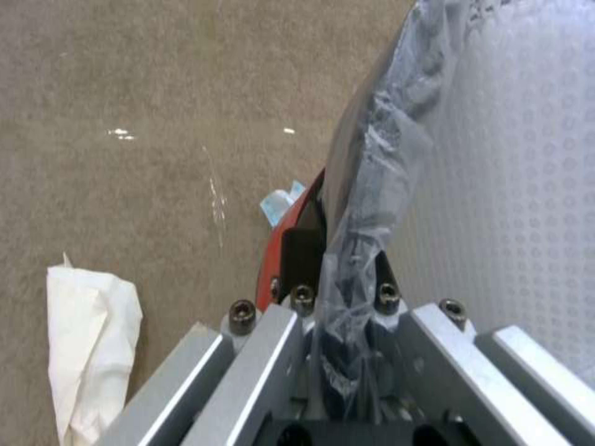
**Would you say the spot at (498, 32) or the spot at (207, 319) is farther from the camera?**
the spot at (207, 319)

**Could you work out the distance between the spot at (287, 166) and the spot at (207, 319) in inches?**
9.0 inches

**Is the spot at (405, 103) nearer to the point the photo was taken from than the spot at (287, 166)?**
yes

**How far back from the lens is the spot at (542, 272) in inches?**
6.2 inches

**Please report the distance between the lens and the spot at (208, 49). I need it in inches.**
22.1 inches

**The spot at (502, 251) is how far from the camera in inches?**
6.3 inches

